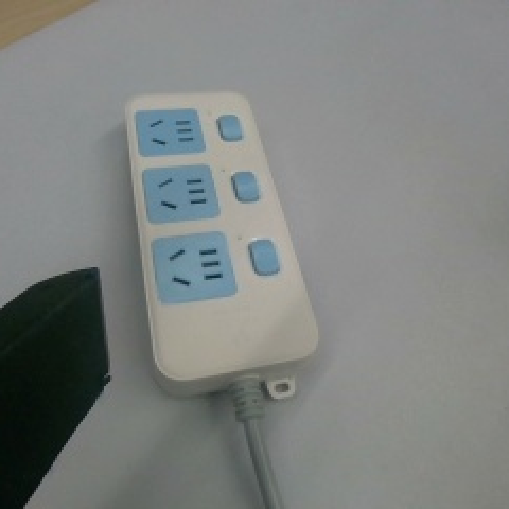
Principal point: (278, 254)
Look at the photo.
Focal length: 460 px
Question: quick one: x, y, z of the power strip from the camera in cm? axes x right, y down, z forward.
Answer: [-2.1, 2.3, 20.1]

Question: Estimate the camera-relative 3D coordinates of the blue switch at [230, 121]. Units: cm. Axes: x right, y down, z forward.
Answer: [-2.7, -7.4, 25.6]

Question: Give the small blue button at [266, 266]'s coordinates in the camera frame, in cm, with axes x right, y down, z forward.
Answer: [-0.6, 0.5, 21.4]

